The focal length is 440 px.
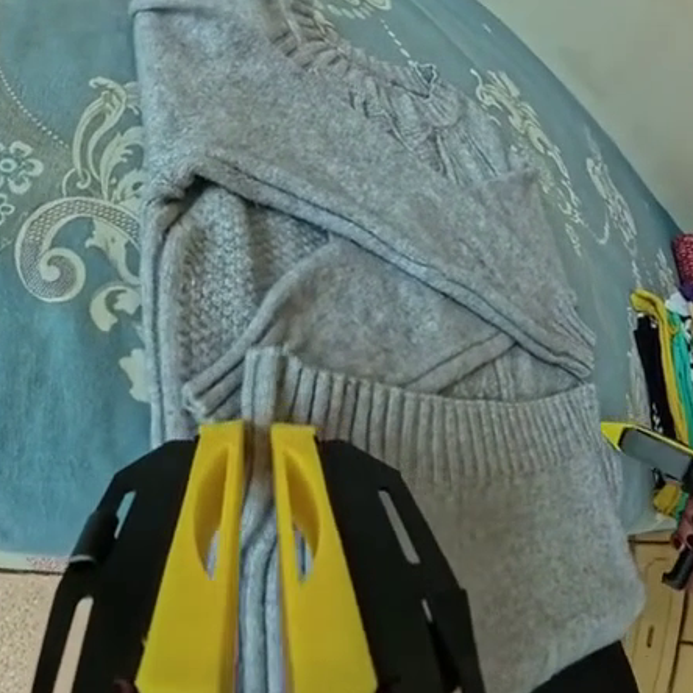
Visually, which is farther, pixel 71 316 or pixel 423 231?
pixel 423 231

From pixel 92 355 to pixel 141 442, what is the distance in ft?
0.123

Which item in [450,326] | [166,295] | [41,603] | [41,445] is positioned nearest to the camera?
[41,445]

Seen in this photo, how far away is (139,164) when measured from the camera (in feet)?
0.585

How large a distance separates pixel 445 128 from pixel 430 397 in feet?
0.786

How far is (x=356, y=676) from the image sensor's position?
5.6 cm

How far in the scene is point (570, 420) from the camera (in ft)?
0.997

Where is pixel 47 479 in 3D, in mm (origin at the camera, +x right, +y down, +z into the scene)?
(-102, 43, 121)

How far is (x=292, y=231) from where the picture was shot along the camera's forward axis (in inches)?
8.23

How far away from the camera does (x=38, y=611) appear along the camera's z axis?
37.1cm

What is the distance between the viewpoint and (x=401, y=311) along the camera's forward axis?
0.230 meters

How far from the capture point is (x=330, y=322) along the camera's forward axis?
0.200 m

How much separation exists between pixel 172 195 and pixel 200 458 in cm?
11.5

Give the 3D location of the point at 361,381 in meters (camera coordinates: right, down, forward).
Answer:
(0.007, 0.015, 0.194)

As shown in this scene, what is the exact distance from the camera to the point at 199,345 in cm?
15.6

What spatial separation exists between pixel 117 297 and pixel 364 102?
0.743 feet

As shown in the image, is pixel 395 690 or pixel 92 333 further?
pixel 92 333

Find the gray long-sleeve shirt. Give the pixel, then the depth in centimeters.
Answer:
[344,213], 20.8 centimeters
